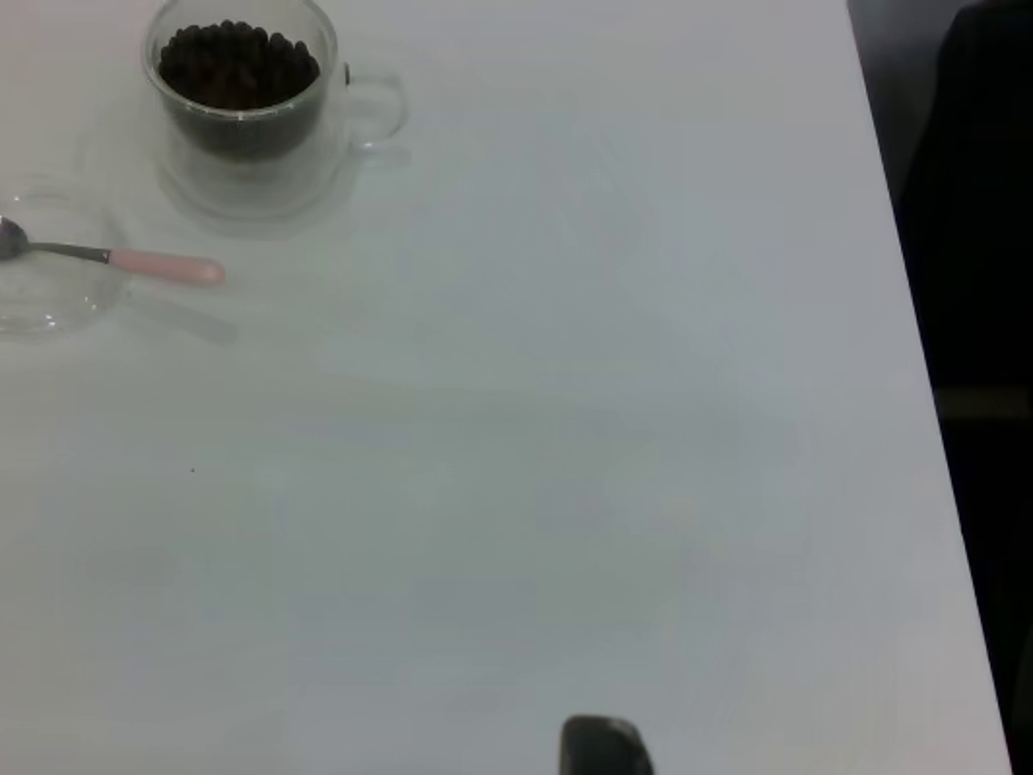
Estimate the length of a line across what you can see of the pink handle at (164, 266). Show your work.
True span ≈ 5.5 cm
Opposite edges: (109, 258), (224, 275)
Span in pixels = √((224 - 109)² + (275 - 258)²) = 116 px
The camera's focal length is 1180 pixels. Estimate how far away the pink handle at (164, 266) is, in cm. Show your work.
Distance = focal length · true span / span in pixels = 1180 · 5.5 / 116 = 55.9 cm
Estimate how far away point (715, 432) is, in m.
0.538
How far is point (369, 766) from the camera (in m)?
0.459
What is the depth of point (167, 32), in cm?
55.7
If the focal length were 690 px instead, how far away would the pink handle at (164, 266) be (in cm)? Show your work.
Distance = focal length · true span / span in pixels = 690 · 5.5 / 116 = 32.7 cm
